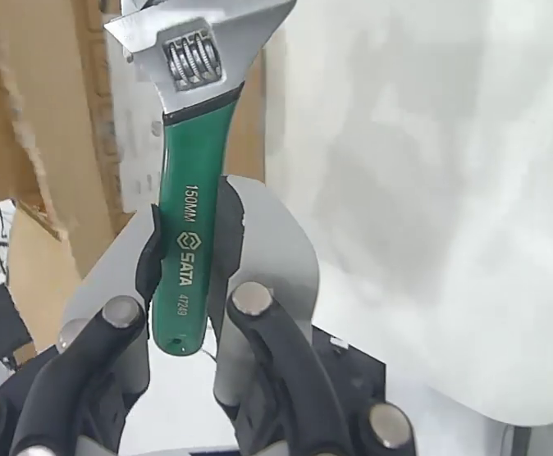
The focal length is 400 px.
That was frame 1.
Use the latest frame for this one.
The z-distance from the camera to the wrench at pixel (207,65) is 105 millimetres.
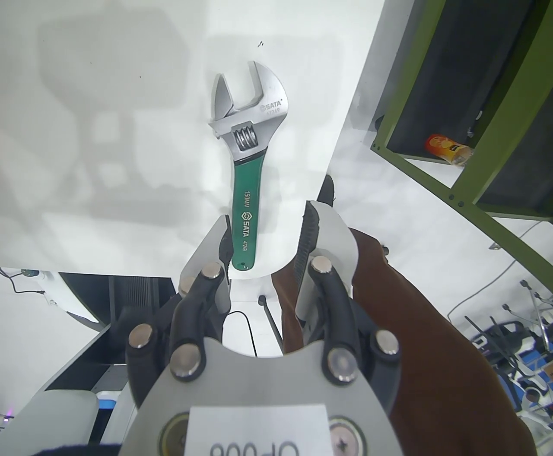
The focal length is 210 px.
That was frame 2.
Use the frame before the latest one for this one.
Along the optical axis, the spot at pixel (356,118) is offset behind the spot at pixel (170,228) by 173 millimetres.
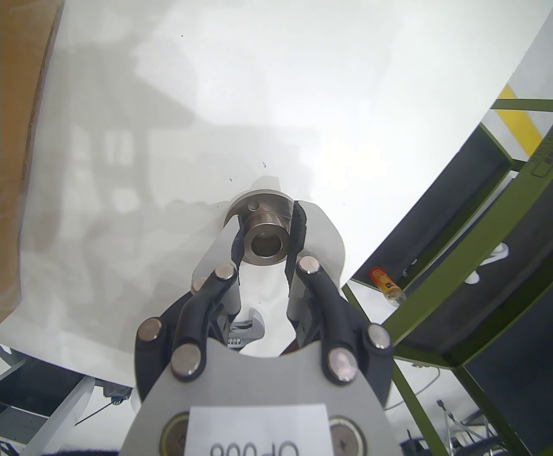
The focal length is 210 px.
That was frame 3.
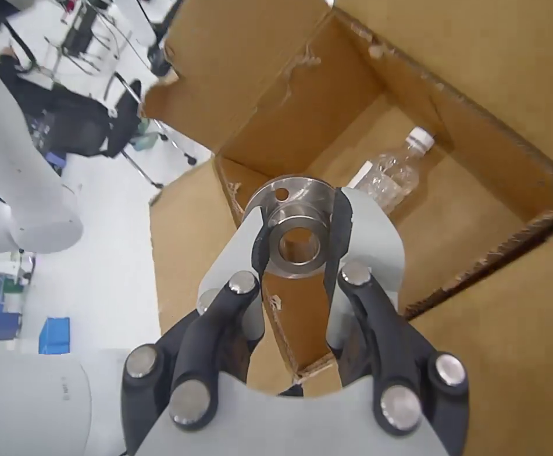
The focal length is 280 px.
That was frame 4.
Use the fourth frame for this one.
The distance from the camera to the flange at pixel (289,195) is 129 millimetres.
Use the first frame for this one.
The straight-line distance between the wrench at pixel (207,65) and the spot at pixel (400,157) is 198 millimetres.
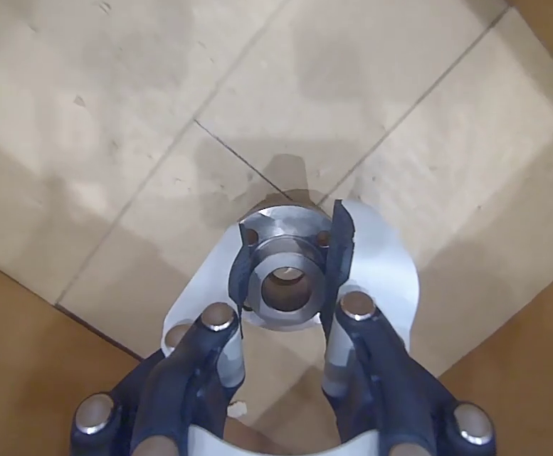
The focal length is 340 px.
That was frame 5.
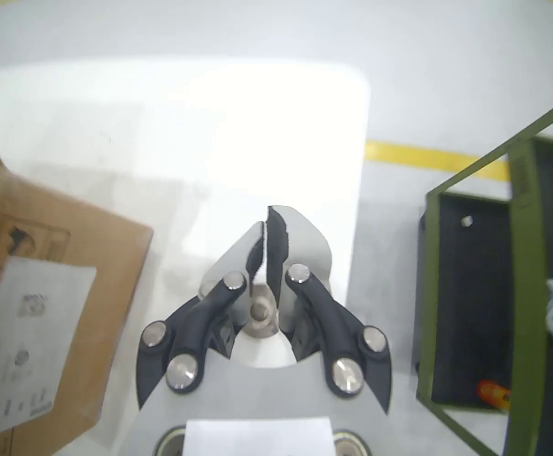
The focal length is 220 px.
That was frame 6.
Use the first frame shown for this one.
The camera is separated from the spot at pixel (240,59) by 107 millimetres.
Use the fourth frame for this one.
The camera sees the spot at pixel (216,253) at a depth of 315 millimetres.
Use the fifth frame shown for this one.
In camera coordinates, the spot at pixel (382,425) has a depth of 63 millimetres.
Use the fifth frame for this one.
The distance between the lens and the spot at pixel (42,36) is 124 millimetres.
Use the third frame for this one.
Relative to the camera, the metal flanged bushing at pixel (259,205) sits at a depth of 129 millimetres.
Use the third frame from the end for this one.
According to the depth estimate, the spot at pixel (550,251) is 128 millimetres from the camera.
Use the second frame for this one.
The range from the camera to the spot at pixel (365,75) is 611 millimetres.
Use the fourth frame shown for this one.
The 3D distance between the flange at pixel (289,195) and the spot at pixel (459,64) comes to 155 millimetres.
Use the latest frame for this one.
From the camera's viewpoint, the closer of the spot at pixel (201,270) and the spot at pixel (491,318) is the spot at pixel (201,270).
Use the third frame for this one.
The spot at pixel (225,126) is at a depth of 117 millimetres.
